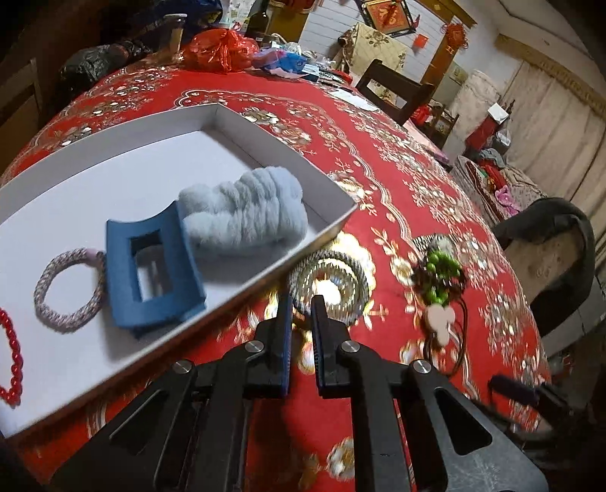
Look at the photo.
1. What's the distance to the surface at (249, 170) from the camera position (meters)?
The camera is separated from the surface at (249, 170) by 0.211 metres.
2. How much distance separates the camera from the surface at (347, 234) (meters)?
Relative to the camera, the surface at (347, 234) sits at a depth of 0.198 metres.
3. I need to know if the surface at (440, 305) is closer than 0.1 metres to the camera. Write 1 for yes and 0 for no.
0
